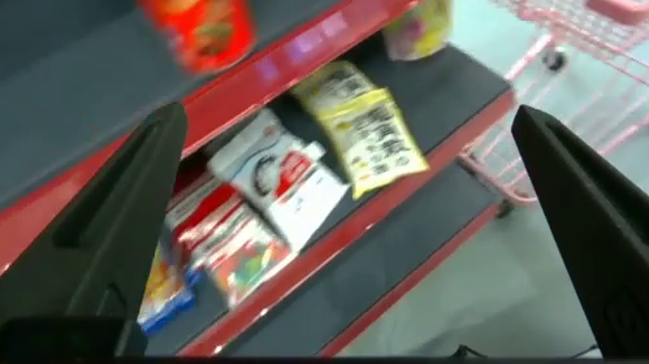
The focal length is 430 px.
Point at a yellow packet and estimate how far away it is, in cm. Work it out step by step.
Position in the image: (380, 156)
Endpoints: (338, 155), (406, 126)
Apparent size = sqrt((406 - 338)^2 + (155 - 126)^2) = 74 px
True size: about 13.3 cm
Distance from the camera = focal length * true size / apparent size = 430 * 13.3 / 74 = 77.3 cm
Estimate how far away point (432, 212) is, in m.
1.103
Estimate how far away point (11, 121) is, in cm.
35.7
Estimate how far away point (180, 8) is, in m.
0.295
